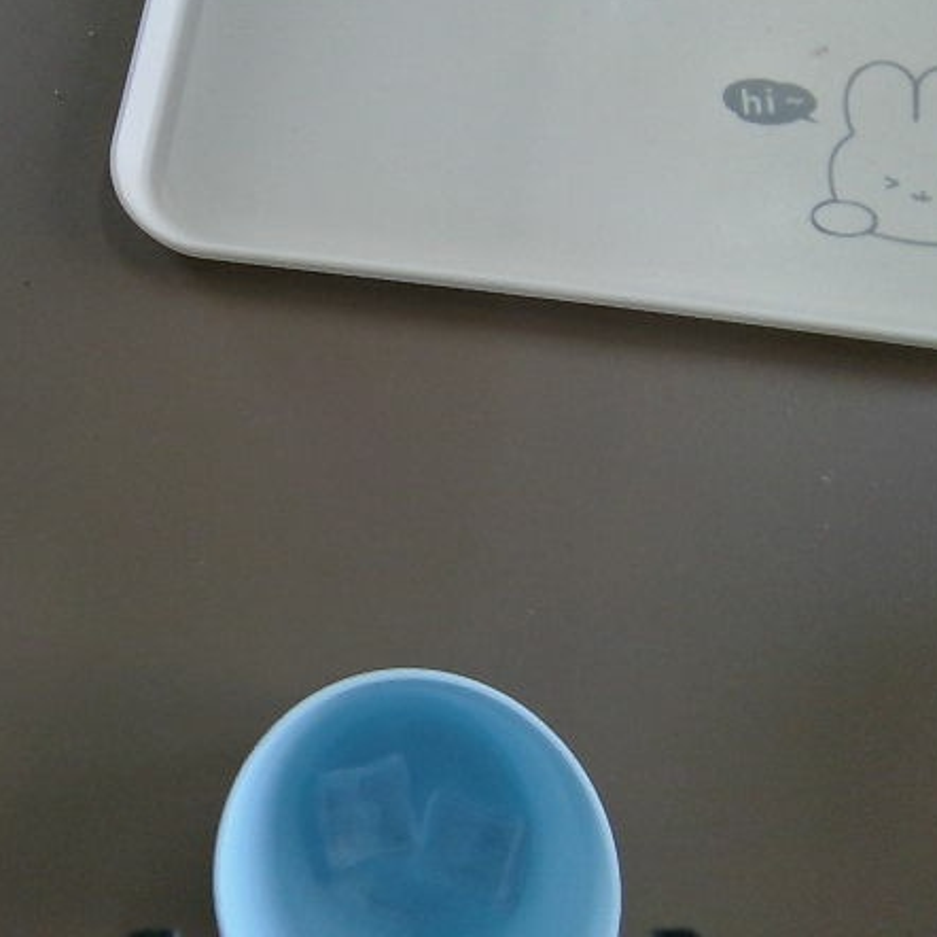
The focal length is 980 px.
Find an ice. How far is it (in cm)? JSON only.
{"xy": [367, 815], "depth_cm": 25.8}
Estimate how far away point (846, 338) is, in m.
0.29
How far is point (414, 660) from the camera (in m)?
0.28
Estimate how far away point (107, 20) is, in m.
0.34
